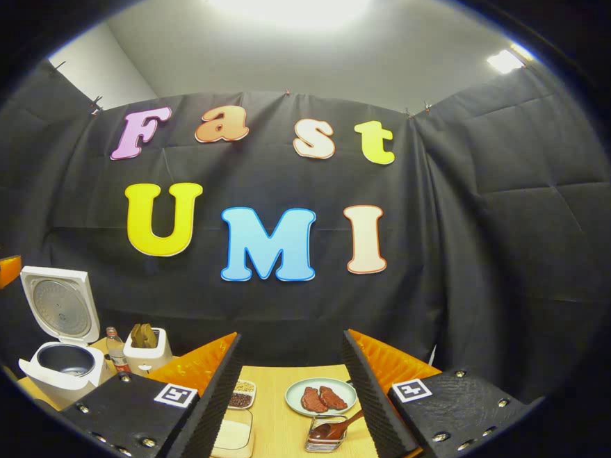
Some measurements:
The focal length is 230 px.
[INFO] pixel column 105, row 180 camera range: 66 centimeters.
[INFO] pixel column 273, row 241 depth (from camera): 79 centimeters.
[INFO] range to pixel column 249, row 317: 72 centimeters.
